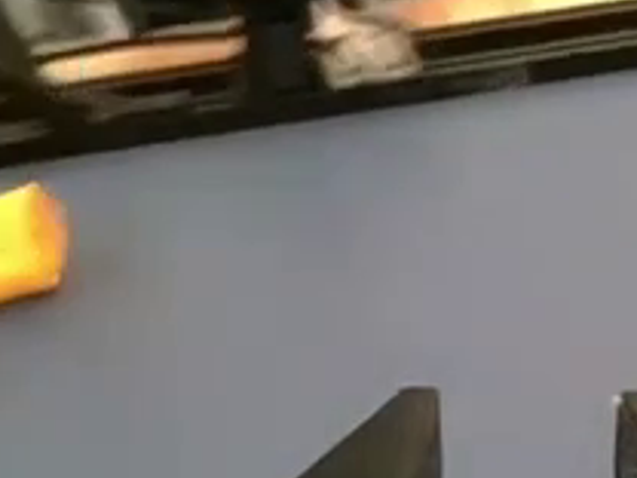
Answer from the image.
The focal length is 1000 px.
**Taking depth into account, what's the distance between the surface at (571, 225) and the surface at (485, 148)?
[a] 13 mm
[b] 25 mm
[c] 50 mm
[d] 97 mm**
[d] 97 mm

**which is deeper the surface at (120, 470) or the surface at (571, 225)
[a] the surface at (571, 225)
[b] the surface at (120, 470)**
[a] the surface at (571, 225)

**How far off is the surface at (485, 148) from whoever took this picture?
[a] 306 mm
[b] 1198 mm
[c] 605 mm**
[c] 605 mm

